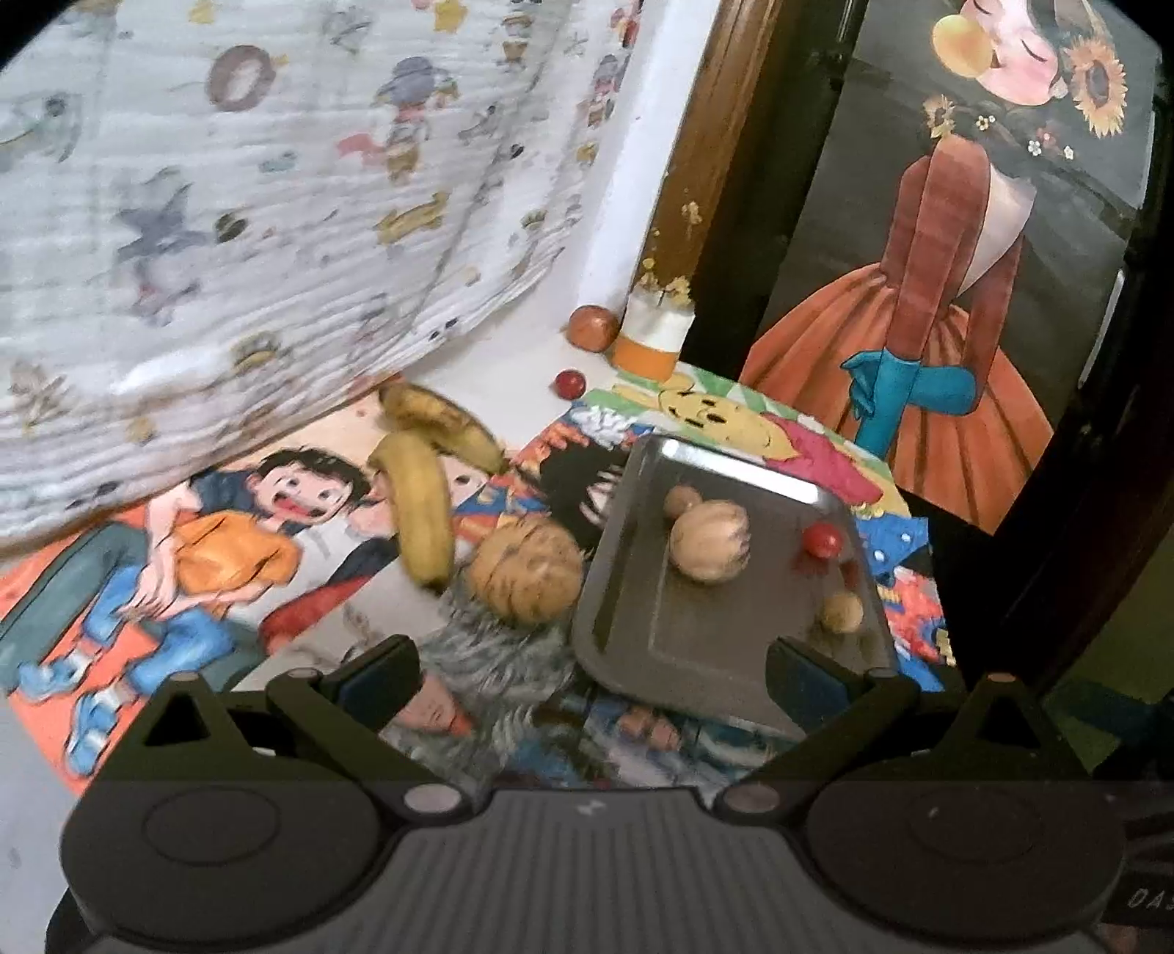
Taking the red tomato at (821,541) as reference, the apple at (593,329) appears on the left side in the photo.
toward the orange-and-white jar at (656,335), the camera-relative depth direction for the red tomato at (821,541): farther
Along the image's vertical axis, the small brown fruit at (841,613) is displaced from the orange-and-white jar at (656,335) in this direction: down.
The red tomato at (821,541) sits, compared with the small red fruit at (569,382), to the right in the photo.
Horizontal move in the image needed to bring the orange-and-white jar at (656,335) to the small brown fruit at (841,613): right.
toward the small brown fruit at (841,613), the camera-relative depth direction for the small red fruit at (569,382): closer
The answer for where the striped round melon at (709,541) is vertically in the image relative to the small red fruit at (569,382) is down.
